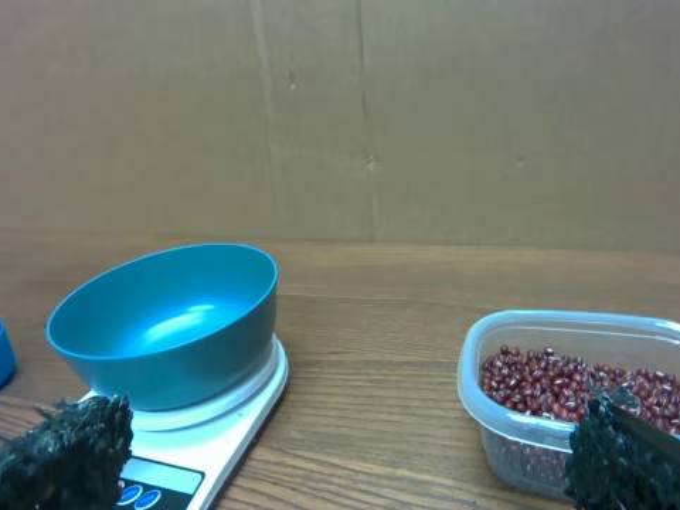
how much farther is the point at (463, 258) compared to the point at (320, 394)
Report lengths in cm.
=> Roughly 20.7 centimeters.
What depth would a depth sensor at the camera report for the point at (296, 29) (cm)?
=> Roughly 57.9 centimeters.
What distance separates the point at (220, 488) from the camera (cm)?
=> Roughly 31.1 centimeters.
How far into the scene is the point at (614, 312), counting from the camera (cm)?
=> Roughly 44.6 centimeters.
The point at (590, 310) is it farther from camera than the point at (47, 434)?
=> Yep.
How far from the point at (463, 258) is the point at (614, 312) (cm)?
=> Roughly 19.0 centimeters.
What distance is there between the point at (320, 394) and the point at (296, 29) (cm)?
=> Roughly 44.8 centimeters.
